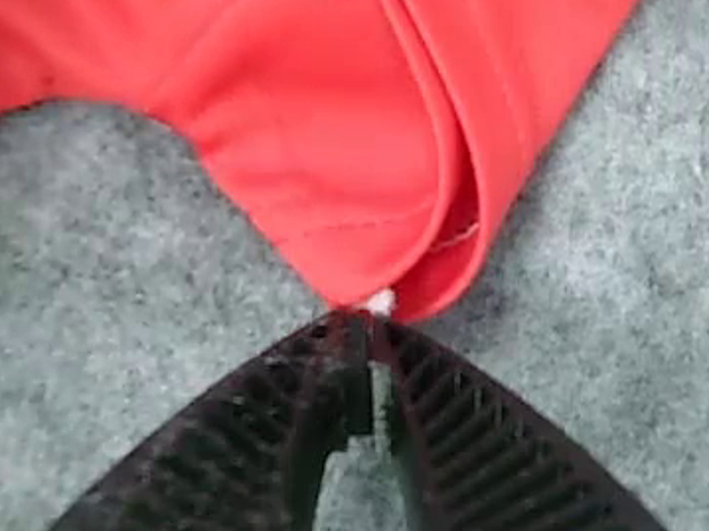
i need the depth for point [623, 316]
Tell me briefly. That's 14.1 centimetres.
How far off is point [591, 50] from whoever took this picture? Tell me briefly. Roughly 13.0 centimetres from the viewpoint.
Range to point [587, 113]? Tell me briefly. Looks like 14.0 centimetres.
